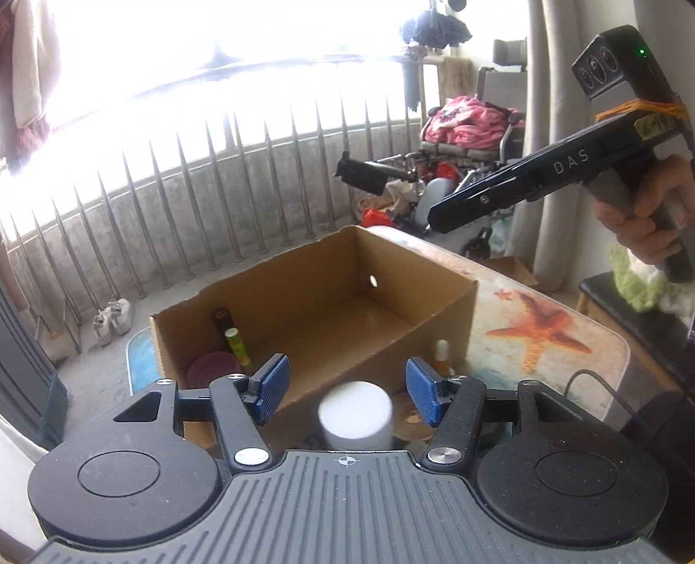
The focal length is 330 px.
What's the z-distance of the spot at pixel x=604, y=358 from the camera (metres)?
0.314 m
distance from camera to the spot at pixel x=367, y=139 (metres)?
1.728 m
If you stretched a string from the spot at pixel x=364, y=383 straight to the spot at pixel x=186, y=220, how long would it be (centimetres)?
159.9 cm
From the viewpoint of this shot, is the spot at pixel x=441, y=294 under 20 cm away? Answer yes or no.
no
